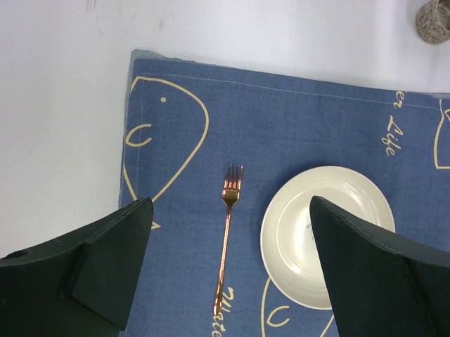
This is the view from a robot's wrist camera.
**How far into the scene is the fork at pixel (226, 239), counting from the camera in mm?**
381

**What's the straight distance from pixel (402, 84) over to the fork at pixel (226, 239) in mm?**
355

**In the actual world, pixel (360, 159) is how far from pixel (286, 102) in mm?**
141

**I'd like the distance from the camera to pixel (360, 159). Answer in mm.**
407

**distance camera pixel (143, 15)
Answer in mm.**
366

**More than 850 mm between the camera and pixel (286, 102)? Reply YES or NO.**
NO.

